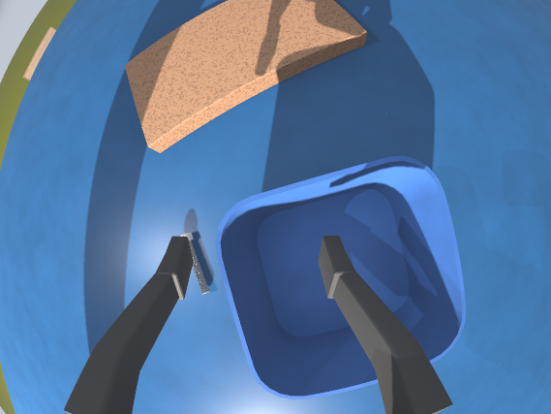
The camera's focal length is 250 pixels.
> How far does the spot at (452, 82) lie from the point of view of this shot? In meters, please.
The spot at (452, 82) sits 0.196 meters from the camera.
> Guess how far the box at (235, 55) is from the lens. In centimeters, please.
From the lens, the box at (235, 55) is about 20.5 centimeters away.
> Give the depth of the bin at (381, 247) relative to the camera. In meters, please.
Looking through the camera, the bin at (381, 247) is about 0.192 meters away.
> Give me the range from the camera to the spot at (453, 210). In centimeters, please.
The estimated depth of the spot at (453, 210) from the camera is 18.7 centimeters.
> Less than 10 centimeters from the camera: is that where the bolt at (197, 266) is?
no
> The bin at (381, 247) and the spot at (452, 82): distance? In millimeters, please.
The estimated distance from the spot at (452, 82) to the bin at (381, 247) is 187 millimeters.
